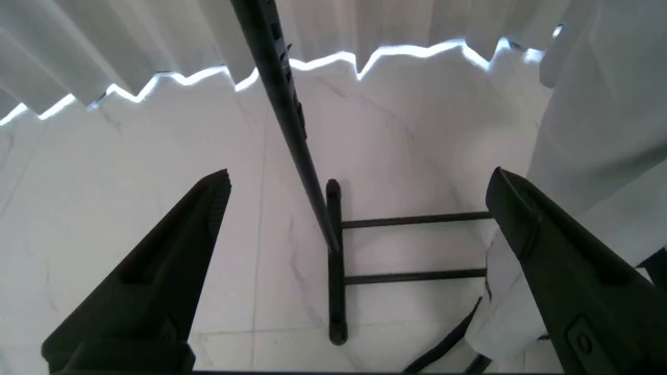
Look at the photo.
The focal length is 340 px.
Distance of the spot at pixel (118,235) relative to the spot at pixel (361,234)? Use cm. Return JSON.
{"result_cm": 67.1}
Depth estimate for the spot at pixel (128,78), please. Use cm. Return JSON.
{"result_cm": 116.9}
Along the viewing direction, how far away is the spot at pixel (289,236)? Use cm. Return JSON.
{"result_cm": 89.1}
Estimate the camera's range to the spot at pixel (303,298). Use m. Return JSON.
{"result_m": 0.808}
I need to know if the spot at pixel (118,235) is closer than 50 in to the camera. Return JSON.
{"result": true}
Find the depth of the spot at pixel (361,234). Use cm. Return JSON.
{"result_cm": 86.9}
